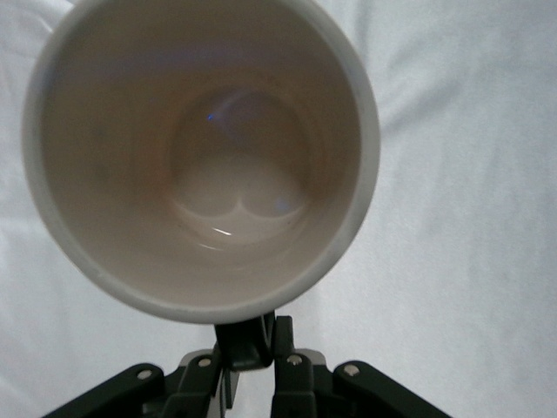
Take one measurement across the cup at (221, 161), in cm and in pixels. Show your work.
Actual span ≈ 13.4 cm
Edge pixels: (24, 161), (378, 161)
Span in the image = 378 − 24 = 354 px
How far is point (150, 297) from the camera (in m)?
0.099
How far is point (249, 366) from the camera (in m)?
0.117
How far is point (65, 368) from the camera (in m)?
0.292
